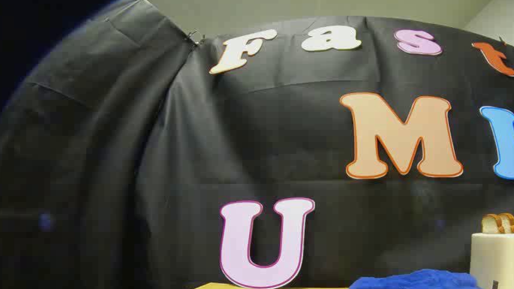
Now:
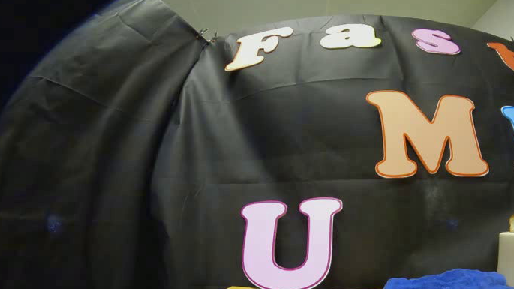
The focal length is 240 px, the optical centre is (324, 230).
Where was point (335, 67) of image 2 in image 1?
[313, 70]
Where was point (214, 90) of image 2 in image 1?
[198, 92]
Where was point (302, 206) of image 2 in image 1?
[277, 206]
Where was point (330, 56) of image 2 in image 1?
[310, 59]
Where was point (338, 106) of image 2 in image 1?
[314, 108]
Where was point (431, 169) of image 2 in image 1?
[402, 170]
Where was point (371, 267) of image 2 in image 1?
[343, 266]
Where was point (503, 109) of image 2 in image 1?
[482, 109]
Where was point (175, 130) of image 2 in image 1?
[160, 132]
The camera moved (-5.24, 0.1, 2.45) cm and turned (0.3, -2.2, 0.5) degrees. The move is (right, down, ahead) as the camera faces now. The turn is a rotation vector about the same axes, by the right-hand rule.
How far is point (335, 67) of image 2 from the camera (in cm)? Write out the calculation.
In image 1: (313, 70)
Lens distortion: too large to triangulate
Depth by eye: about 66.0 cm
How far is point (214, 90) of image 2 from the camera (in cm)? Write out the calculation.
In image 1: (198, 92)
Lens distortion: too large to triangulate
Depth by eye: about 66.9 cm
